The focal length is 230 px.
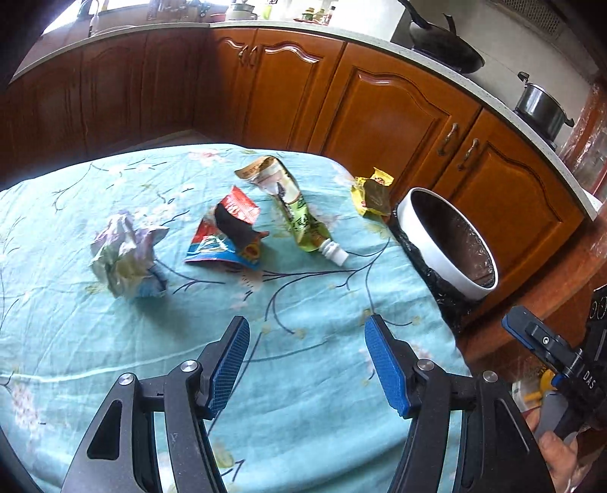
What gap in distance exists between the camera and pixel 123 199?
0.666 feet

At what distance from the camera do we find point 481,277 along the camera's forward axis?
12.54 inches

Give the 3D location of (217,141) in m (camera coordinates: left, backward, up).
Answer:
(0.499, -1.134, 0.659)

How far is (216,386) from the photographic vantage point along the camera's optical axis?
0.07 metres

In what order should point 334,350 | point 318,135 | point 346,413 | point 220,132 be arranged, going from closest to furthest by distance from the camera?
point 346,413 → point 334,350 → point 318,135 → point 220,132

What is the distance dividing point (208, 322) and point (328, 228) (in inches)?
6.42

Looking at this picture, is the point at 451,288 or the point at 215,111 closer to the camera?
the point at 451,288

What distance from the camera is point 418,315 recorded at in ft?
0.71

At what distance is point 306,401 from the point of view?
14.2cm

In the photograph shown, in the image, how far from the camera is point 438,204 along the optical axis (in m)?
0.37

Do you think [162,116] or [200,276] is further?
[162,116]

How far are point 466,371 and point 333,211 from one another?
0.807 feet

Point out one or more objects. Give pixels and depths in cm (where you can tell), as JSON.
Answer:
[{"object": "crumpled pale wrapper", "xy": [125, 258], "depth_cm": 11.5}, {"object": "dark pan", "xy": [448, 45]}, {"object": "steel pot", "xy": [538, 106]}, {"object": "white cap", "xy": [334, 253], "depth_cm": 22.1}, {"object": "teal flowered tablecloth", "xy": [95, 360]}, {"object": "yellow wrapper", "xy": [372, 193], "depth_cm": 27.6}]

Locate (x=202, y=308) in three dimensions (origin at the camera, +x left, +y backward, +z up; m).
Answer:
(0.079, -0.164, -0.037)

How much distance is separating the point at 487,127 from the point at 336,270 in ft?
1.98

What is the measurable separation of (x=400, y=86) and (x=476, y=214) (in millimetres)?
436

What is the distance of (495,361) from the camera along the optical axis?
642 mm

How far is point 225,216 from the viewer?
0.17 meters
